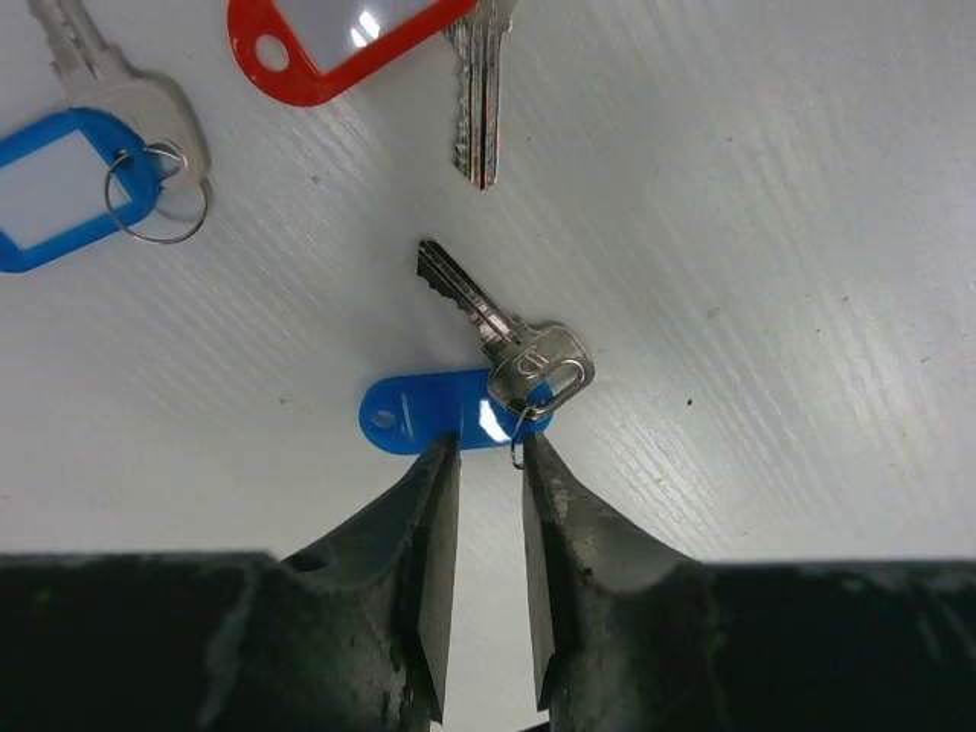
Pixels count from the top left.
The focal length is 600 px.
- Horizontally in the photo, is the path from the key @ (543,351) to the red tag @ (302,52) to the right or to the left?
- left
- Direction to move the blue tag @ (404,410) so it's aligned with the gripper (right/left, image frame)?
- right
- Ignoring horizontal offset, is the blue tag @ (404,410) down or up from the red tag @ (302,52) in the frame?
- down
